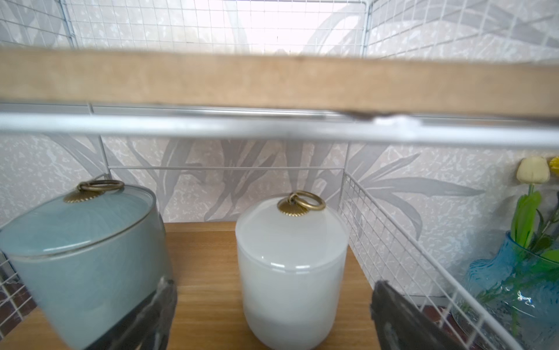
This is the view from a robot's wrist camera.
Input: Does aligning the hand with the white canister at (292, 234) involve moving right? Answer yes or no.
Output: yes
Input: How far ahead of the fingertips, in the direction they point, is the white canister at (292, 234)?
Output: 2.7 cm
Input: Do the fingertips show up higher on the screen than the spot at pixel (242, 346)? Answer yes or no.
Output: yes
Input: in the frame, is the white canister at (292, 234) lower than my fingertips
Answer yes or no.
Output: no
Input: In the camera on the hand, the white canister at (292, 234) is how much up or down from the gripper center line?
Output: 0.9 cm up
